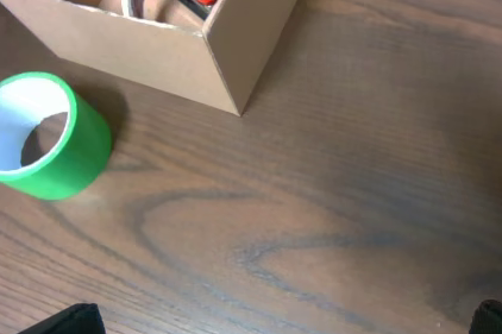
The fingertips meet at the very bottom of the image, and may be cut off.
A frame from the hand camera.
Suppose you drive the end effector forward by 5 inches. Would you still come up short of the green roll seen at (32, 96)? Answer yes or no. yes
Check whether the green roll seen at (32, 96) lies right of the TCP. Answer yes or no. no
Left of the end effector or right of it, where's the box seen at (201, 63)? left
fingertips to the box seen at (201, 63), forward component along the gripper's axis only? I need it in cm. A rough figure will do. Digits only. 20
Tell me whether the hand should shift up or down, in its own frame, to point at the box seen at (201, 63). up
